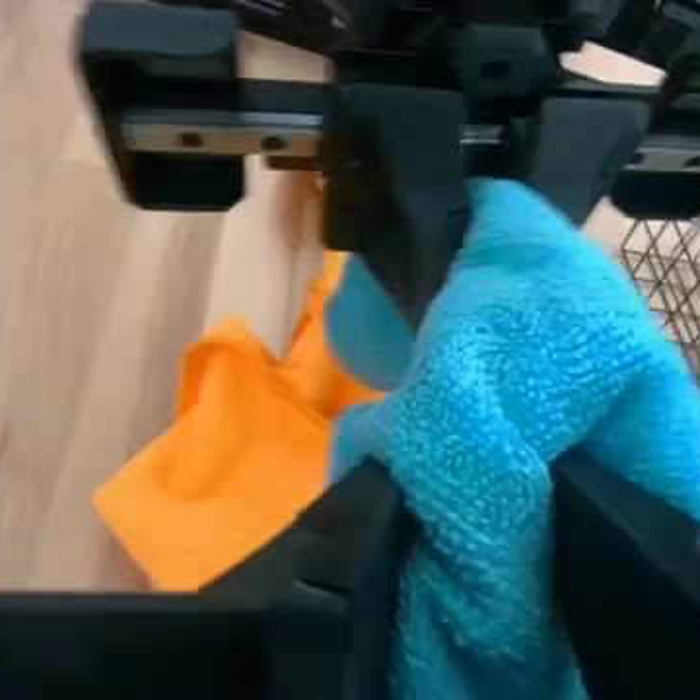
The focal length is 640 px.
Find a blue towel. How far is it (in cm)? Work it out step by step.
Location: (543, 370)
Edges: (394, 477), (699, 390)
Span in pixels = sqrt((699 - 394)^2 + (477 - 390)^2) = 317 px
Physical span: about 4.5 cm
Distance from the camera = focal length * physical span / span in pixels = 640 * 4.5 / 317 = 9.1 cm
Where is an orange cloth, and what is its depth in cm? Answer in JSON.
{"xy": [214, 487], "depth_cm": 24.6}
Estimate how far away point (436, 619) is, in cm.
8.3
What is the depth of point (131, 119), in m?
0.142
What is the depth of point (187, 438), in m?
0.261
